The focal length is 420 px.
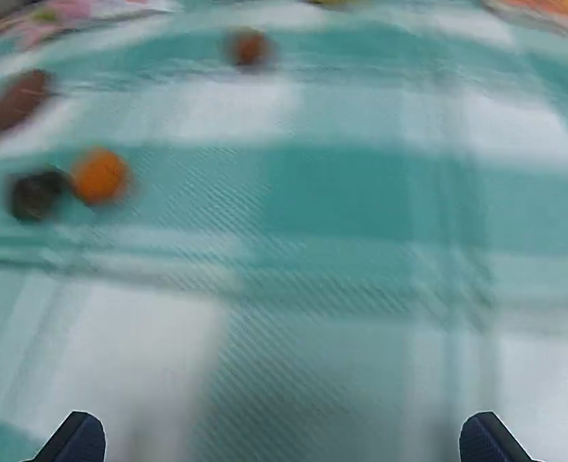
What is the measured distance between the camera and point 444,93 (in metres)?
0.25

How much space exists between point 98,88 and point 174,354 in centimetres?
26.4

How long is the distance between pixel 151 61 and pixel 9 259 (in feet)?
0.71

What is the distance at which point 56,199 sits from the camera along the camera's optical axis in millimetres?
215

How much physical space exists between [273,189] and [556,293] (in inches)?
5.45

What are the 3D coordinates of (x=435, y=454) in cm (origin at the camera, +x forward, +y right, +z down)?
(11.6, 5.0, 7.0)

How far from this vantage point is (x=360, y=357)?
0.470 feet

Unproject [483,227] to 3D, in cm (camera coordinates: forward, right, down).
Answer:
(17.6, 9.0, -0.4)

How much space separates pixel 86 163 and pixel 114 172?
1.8 centimetres

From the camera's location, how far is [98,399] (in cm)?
14.1

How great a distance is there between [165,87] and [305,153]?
140 mm

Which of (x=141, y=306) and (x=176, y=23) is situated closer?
(x=141, y=306)

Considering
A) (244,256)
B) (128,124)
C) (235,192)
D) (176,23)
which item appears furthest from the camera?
(176,23)

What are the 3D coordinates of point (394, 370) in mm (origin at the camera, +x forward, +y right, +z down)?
(138, 39, 48)

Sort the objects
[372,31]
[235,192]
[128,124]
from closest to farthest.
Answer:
1. [235,192]
2. [128,124]
3. [372,31]

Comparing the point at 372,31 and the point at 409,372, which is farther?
the point at 372,31

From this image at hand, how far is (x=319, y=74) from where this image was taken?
280 mm

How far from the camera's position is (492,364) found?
0.13 metres

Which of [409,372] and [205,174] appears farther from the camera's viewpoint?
[205,174]

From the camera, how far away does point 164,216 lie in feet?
0.66

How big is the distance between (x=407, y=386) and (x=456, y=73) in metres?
0.23

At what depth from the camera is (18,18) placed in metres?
1.06

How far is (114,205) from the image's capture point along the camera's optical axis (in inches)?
8.39
